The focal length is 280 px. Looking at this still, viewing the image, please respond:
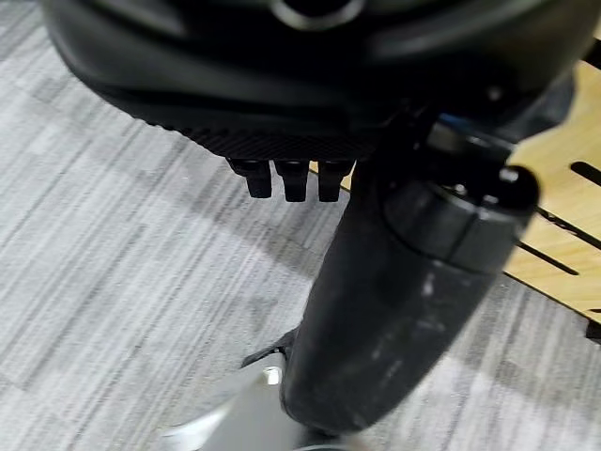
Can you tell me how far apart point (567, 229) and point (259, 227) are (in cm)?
51.4

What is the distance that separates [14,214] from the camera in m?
0.584

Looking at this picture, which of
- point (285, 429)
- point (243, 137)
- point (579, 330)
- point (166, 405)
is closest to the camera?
point (243, 137)

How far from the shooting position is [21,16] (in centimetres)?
69.7

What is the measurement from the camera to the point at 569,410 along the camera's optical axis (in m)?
0.649

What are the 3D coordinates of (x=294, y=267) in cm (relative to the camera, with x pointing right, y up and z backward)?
(-4.5, -6.5, -61.3)

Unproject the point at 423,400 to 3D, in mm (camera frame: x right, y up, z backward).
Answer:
(228, -348, -614)

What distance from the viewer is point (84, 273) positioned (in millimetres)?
572

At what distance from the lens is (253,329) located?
576 mm

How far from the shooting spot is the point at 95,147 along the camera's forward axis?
0.633 meters

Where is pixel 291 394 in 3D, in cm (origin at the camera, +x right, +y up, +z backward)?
(-0.7, -4.9, -8.9)

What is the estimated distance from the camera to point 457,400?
2.048 feet

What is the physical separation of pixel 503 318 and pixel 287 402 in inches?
29.45

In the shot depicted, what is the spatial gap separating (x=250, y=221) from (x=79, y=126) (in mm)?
441

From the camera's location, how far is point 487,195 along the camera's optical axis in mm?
47

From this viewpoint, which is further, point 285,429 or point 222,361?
point 222,361

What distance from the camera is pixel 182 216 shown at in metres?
0.616

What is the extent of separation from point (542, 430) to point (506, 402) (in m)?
0.101

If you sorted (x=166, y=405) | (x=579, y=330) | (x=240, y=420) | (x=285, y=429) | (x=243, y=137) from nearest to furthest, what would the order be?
(x=243, y=137)
(x=285, y=429)
(x=240, y=420)
(x=166, y=405)
(x=579, y=330)

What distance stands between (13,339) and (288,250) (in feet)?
1.785

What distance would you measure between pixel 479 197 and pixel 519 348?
0.806m

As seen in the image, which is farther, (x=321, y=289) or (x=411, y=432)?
(x=411, y=432)
